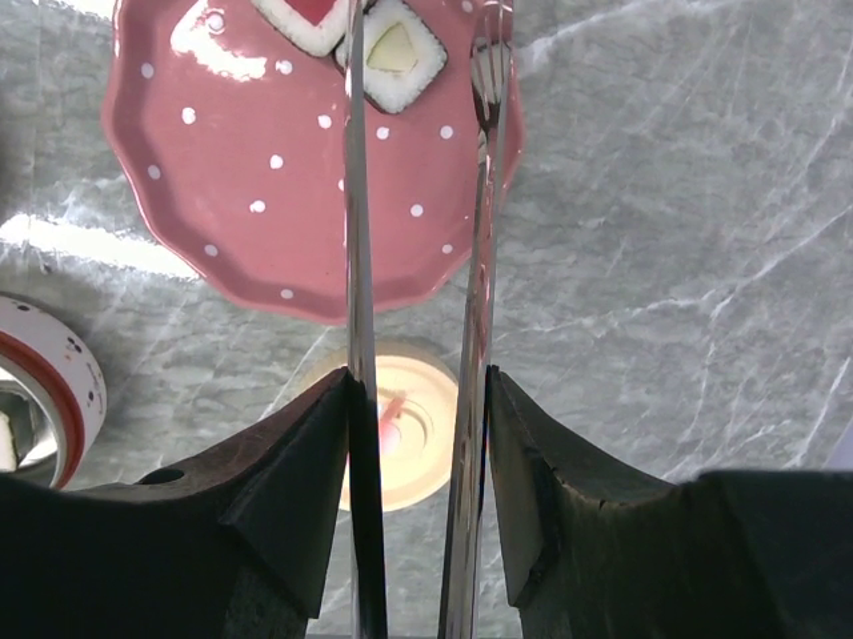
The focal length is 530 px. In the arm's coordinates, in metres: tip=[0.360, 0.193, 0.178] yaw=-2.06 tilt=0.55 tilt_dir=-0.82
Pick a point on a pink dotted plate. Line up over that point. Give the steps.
Pink dotted plate: pixel (223, 119)
Spot straight below the gripper: (376, 253)
Error right in the image ≈ -0.072 m
Error up in the image ≈ 0.071 m
Image right, in the arm's axes = (cos(yaw), sin(yaw)) = (cos(-2.06), sin(-2.06)) = (-0.470, -0.883)
Image up, in the arm's axes = (-sin(yaw), cos(yaw)) = (0.883, -0.470)
Move = error right · image right + error up · image up = -0.072 · (-0.470, -0.883) + 0.071 · (0.883, -0.470) = (0.097, 0.030) m
Target = tip + move = (0.360, 0.193) + (0.097, 0.030) = (0.457, 0.223) m
Distance to move = √(0.097² + 0.030²) = 0.102 m
Lined up to begin with (within 0.02 m)? 0.102 ≥ 0.02, so no
